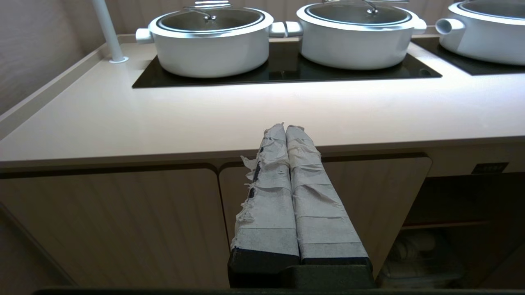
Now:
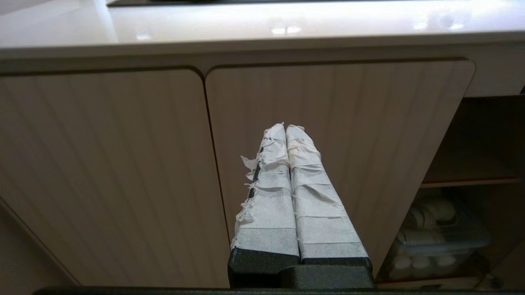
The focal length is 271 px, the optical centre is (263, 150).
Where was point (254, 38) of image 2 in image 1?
[257, 146]
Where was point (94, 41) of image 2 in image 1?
[133, 146]
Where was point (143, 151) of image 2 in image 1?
[166, 219]
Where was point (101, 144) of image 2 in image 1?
[132, 214]
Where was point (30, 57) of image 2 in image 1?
[84, 159]
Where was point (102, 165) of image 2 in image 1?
[131, 228]
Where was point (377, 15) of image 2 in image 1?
[357, 109]
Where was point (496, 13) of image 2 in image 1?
[451, 109]
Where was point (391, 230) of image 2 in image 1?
[373, 270]
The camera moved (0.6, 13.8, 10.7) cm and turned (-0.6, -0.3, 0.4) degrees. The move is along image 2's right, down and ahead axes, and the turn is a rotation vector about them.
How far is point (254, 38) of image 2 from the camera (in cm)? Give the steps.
Match in image 1: (257, 146)
Lens distortion: small
With the camera's turn undone = (257, 146) rotated by (0.6, 0.3, -0.4) degrees = (258, 143)
Shift in y = 143 - 38 = 105 px
Pixels from centre = 143 - 150 = -7 px
Depth = (focal length × move down - pixels from centre × move ahead) / shift = (271 × 13.8 - (-7) × 10.7) / 105 = (3739.8 - (-74.9)) / 105 = 3814.7 / 105 = 36.3 cm
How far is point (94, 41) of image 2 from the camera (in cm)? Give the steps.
Match in image 1: (133, 146)
Lens distortion: small
With the camera's turn undone = (133, 146) rotated by (0.6, 0.3, -0.4) degrees = (135, 144)
Shift in y = 144 - 41 = 103 px
Pixels from centre = 144 - 150 = -6 px
Depth = (focal length × move down - pixels from centre × move ahead) / shift = (271 × 13.8 - (-6) × 10.7) / 103 = (3739.8 - (-64.2)) / 103 = 3804 / 103 = 36.9 cm
